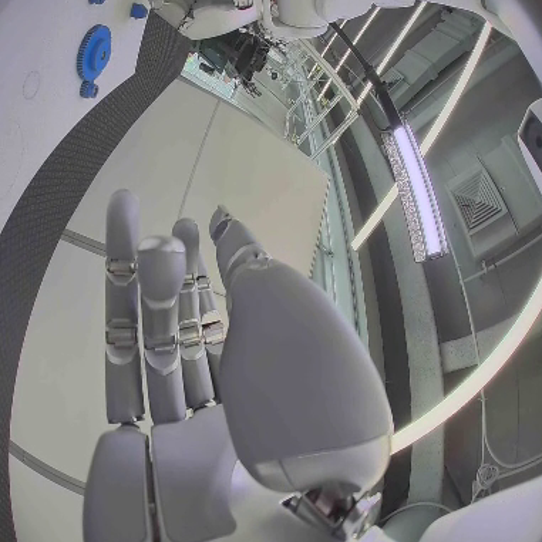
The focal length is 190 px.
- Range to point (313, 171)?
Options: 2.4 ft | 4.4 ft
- 4.4 ft
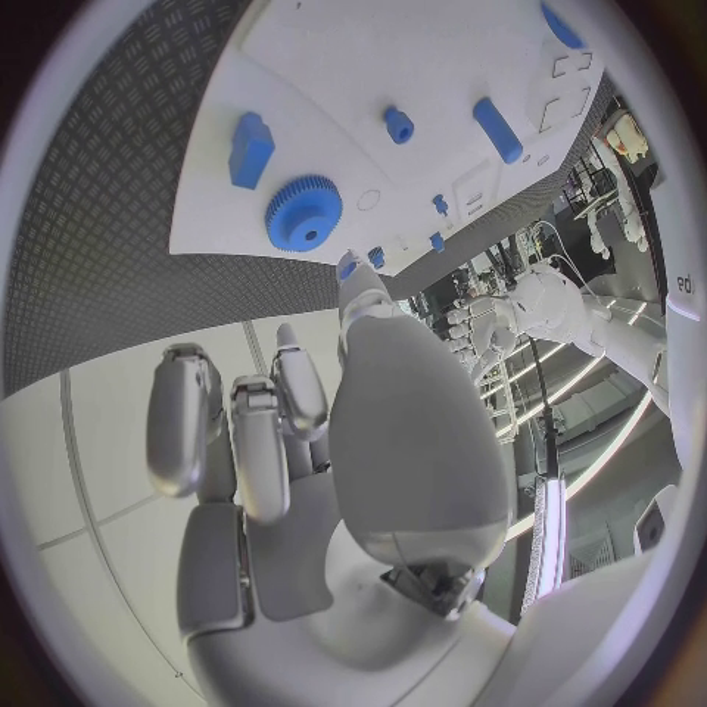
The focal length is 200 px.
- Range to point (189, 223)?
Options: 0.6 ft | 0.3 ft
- 0.3 ft
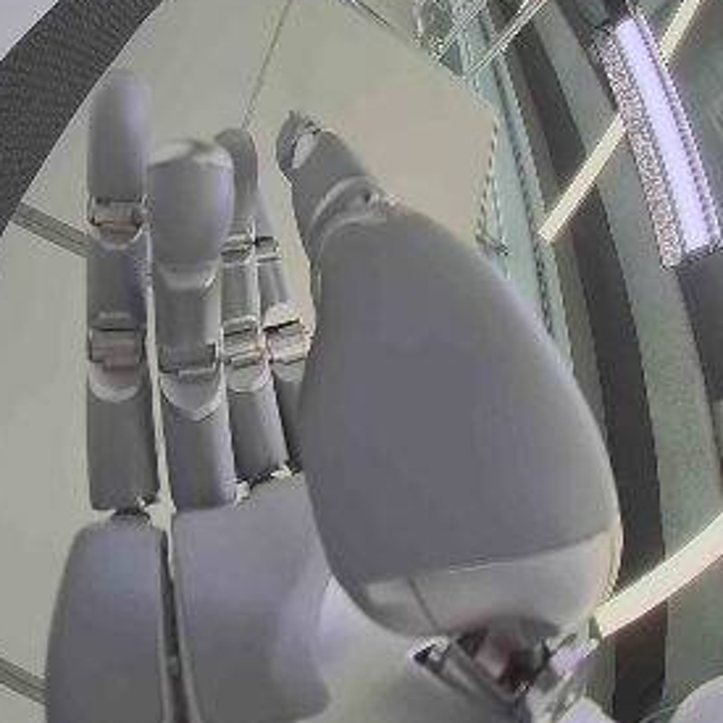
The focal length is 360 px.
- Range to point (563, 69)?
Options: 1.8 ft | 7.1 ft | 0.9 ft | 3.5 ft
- 7.1 ft
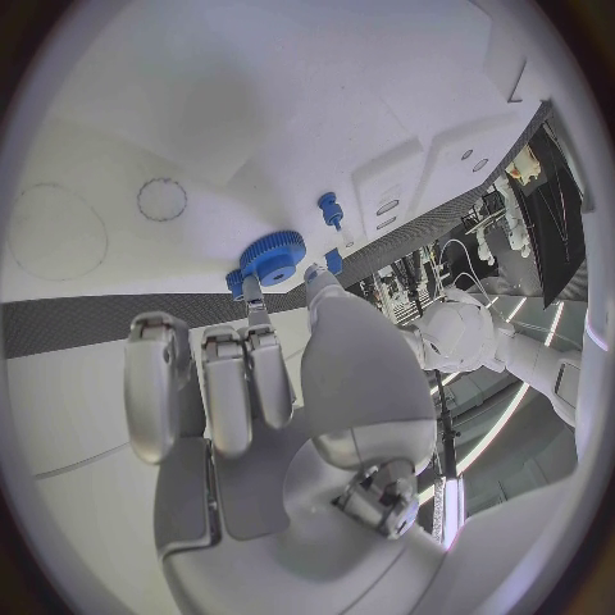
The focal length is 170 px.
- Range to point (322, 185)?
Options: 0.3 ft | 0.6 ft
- 0.3 ft
